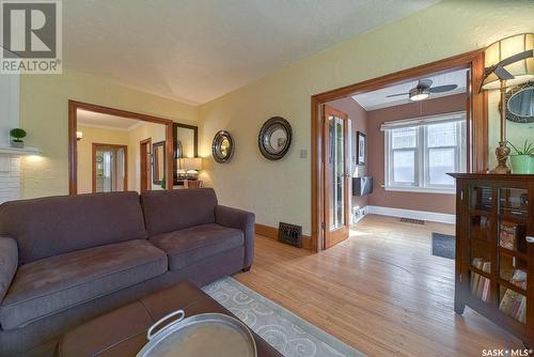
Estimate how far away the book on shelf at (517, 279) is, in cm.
119.6
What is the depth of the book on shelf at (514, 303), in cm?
122.7
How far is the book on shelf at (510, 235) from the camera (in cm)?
122.8
